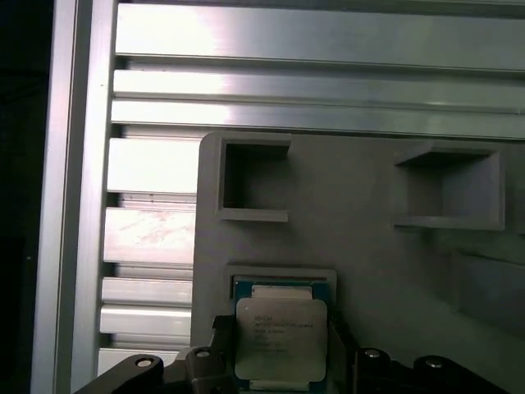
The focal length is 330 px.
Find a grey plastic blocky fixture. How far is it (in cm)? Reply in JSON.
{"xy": [449, 182], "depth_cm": 17.1}
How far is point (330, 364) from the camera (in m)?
0.149
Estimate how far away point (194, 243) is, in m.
0.185
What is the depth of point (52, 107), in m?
0.187
